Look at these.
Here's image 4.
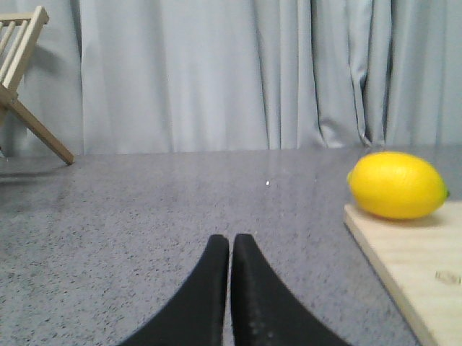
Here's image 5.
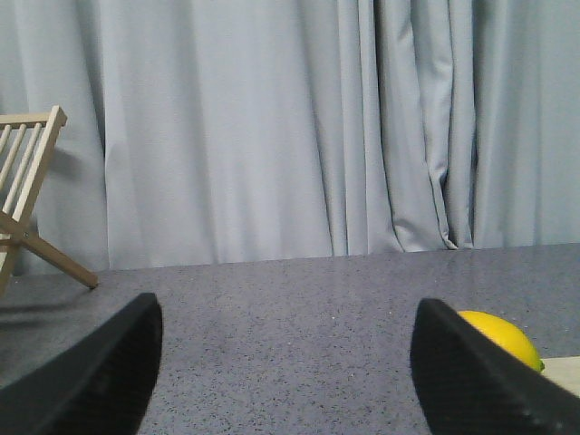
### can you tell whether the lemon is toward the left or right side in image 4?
right

